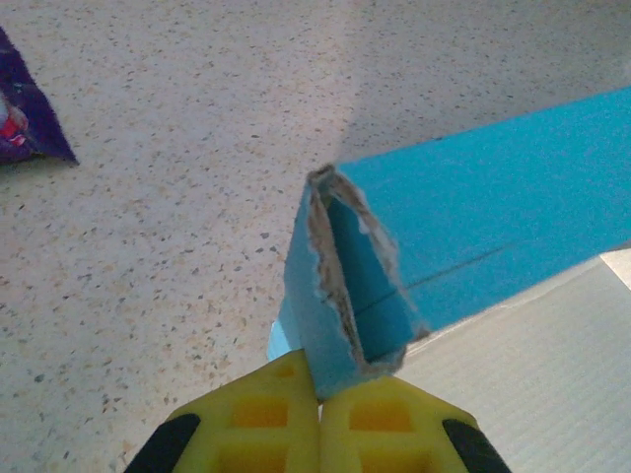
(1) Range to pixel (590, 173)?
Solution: 9.1 centimeters
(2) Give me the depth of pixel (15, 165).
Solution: 19.6 centimeters
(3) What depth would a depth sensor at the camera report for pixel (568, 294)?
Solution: 20.4 centimeters
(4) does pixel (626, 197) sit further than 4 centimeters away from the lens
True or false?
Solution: true
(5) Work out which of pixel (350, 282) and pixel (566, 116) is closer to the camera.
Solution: pixel (350, 282)
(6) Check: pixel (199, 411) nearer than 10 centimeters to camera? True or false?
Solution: true
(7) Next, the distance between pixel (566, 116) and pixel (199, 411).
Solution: 11.3 centimeters
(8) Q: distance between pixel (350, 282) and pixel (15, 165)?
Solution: 21.1 centimeters
